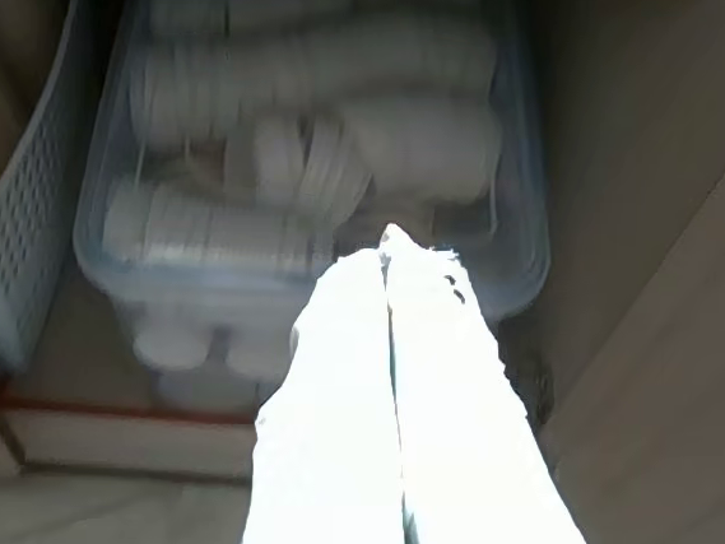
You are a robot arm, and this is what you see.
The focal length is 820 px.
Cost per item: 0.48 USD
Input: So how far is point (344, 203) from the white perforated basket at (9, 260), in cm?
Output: 25.1
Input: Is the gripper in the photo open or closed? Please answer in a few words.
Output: The gripper is closed.
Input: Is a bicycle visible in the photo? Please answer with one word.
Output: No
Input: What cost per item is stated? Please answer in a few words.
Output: 0.48 USD
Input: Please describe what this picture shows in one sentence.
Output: A brightly lit white gripper extends over a translucent plastic container holding rows of pale, rounded items, with a perforated basket at the left.
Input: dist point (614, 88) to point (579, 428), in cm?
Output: 20.9
